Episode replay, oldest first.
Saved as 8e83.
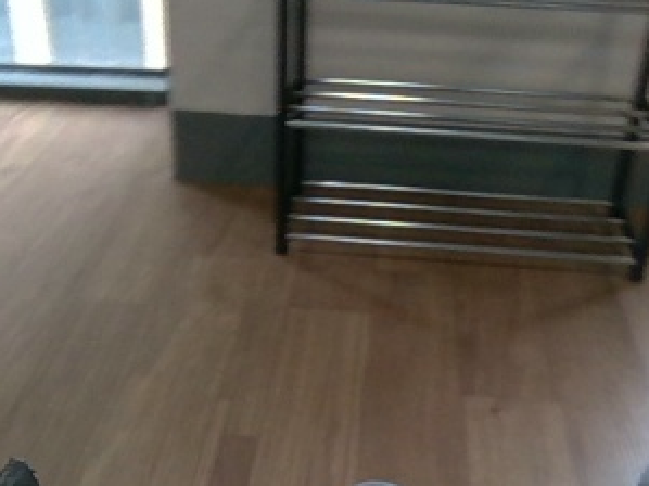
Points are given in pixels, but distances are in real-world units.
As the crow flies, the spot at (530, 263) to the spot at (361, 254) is 211 millimetres.
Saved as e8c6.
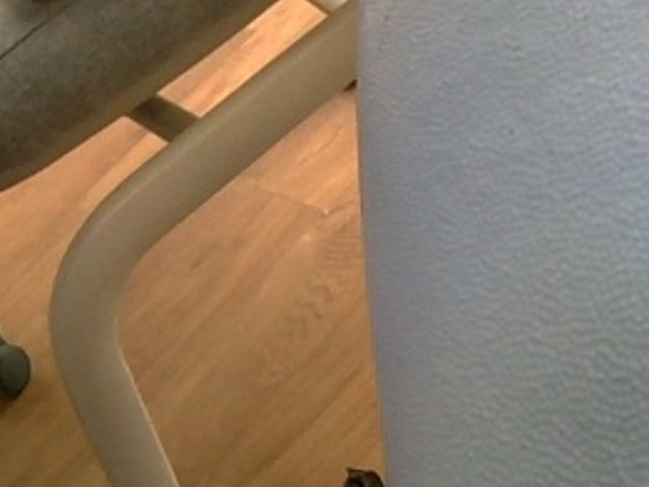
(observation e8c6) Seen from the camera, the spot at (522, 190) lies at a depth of 70 millimetres.
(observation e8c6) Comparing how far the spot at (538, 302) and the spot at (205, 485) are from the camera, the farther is the spot at (205, 485).
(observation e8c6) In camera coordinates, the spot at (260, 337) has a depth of 885 millimetres.
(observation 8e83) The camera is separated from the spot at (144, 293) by 1036 millimetres.
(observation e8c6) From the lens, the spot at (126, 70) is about 424 millimetres away.
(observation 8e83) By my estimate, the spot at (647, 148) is 1165 millimetres from the camera.
